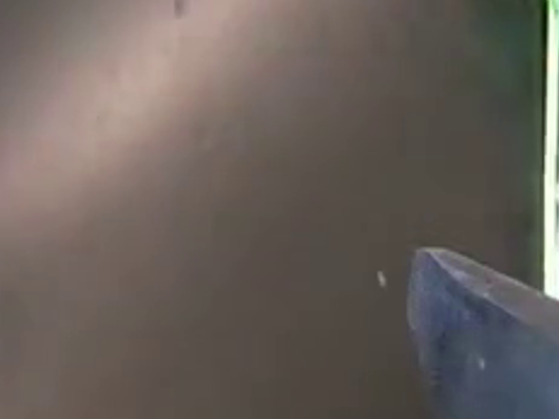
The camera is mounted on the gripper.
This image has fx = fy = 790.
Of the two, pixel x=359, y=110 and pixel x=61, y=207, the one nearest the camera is pixel x=61, y=207.
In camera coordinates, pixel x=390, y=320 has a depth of 11.4 inches.
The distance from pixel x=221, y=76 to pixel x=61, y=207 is 2.8 inches.
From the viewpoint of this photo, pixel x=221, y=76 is 10.2 inches away.
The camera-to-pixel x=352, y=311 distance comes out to 11.1 inches.
